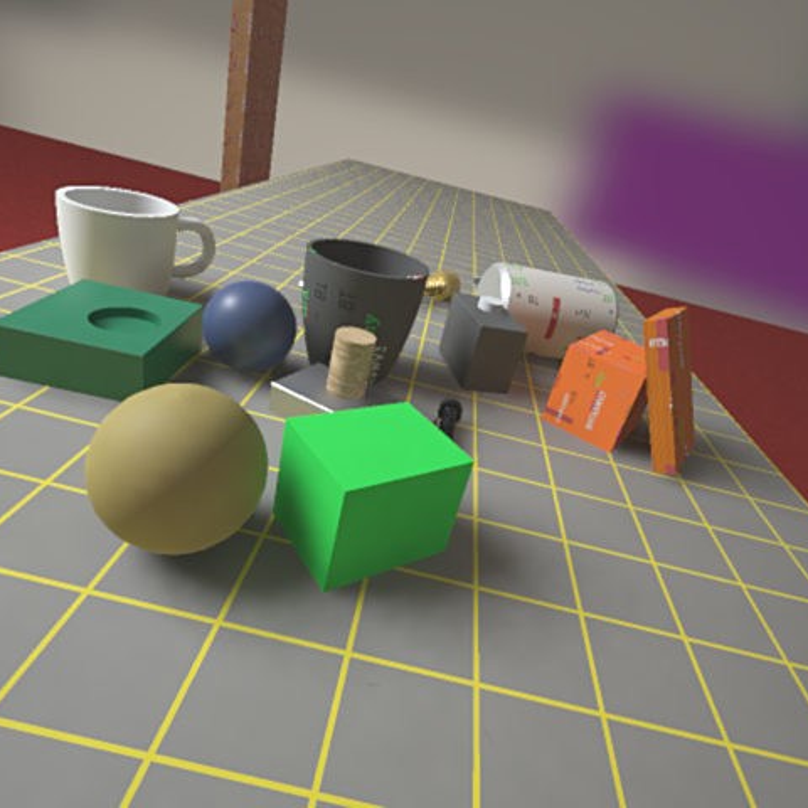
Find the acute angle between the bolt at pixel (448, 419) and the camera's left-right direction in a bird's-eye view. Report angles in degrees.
80 degrees.

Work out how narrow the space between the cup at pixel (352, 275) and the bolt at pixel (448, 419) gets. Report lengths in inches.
1.9 in.

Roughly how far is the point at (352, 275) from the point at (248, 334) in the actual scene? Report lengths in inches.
2.8 in.

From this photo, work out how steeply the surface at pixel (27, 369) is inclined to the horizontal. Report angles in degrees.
90 degrees.

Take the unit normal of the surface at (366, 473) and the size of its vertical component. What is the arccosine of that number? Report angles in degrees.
0 degrees.

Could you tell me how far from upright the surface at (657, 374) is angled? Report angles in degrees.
0 degrees.

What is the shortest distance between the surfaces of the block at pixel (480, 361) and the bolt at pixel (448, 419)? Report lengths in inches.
2.0 in.

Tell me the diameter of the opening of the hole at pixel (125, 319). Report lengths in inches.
1.5 in.

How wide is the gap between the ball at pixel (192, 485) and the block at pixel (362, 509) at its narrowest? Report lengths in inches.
0.3 in.

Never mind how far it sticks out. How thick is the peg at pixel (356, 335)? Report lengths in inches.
0.9 in.

